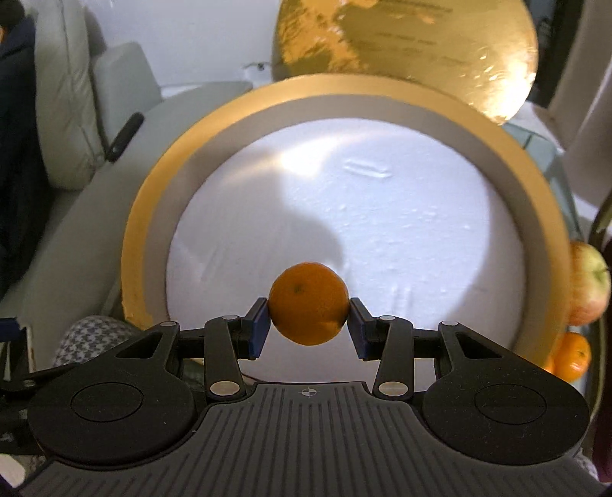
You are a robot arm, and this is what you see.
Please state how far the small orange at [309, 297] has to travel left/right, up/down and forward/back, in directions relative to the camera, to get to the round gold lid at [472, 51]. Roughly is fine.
Right by 200mm; up by 263mm; forward by 126mm
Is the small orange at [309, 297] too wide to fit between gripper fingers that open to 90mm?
No
